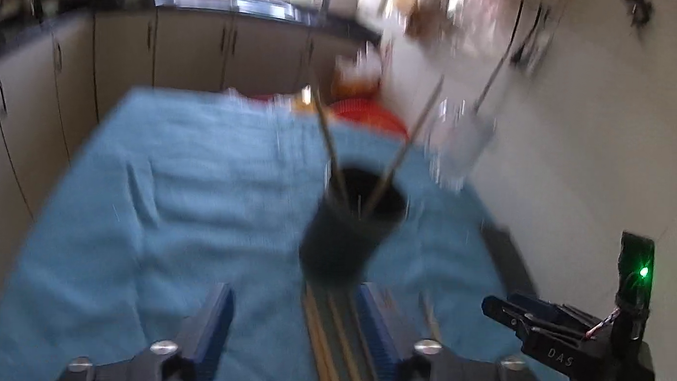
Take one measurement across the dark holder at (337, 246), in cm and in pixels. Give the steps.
Actual span ≈ 12.3 cm
Opposite edges: (333, 287), (373, 173)
Span in pixels = √((373 - 333)² + (287 - 173)²) = 121 px
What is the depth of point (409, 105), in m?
1.012
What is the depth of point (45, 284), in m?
0.201
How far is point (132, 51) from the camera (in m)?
1.166
